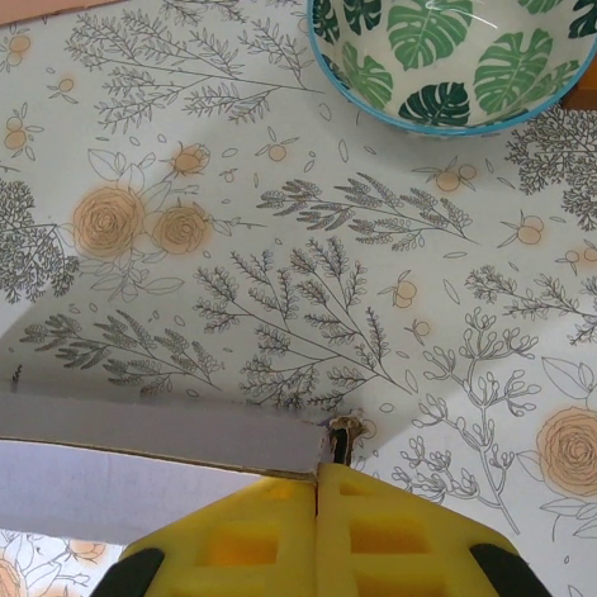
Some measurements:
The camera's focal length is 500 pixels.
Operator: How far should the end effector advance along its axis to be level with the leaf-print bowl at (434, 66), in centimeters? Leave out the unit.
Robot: 21
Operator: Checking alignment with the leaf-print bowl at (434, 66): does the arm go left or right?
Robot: right
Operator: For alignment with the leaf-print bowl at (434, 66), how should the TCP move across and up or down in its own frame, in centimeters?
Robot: 6 right, 8 up
